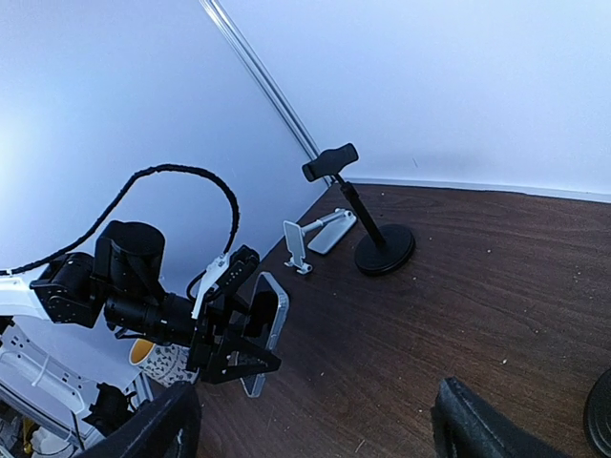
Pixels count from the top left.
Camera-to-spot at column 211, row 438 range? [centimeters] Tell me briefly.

Depth: 43.4 cm.

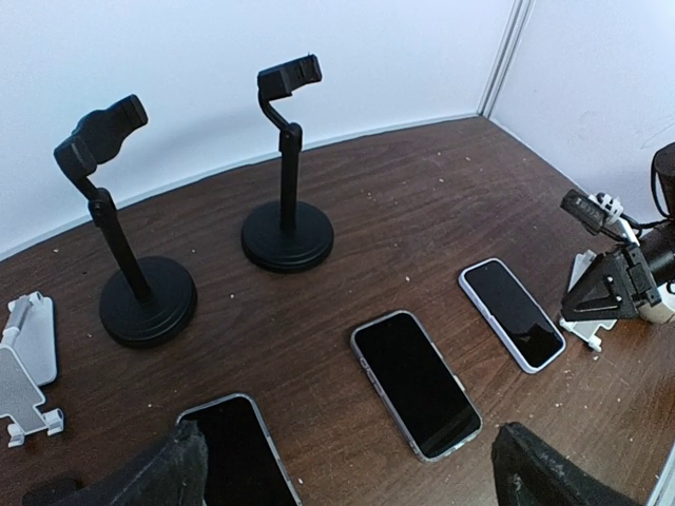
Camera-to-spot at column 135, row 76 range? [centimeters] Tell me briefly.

Depth: 35.0 cm.

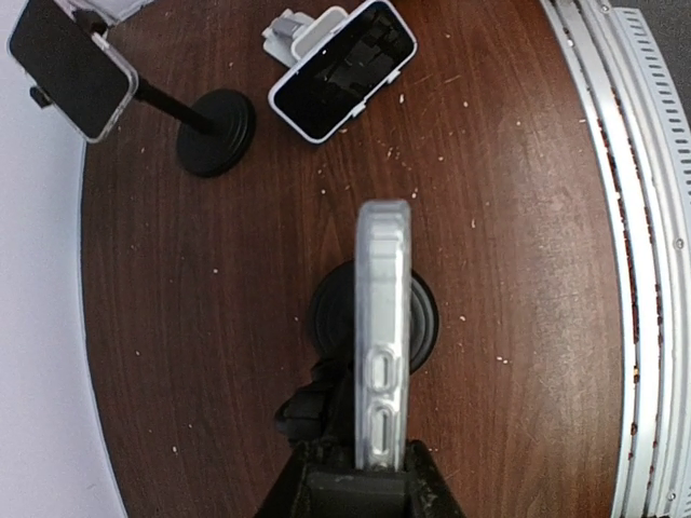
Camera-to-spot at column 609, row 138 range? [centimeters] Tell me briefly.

Depth: 28.1 cm.

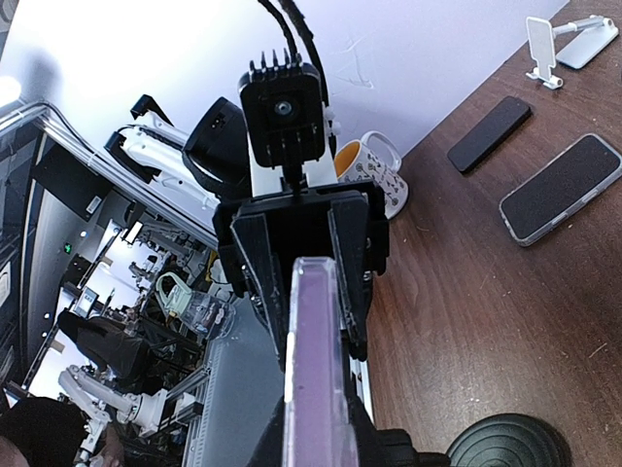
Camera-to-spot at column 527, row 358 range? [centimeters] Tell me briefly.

Depth: 23.6 cm.

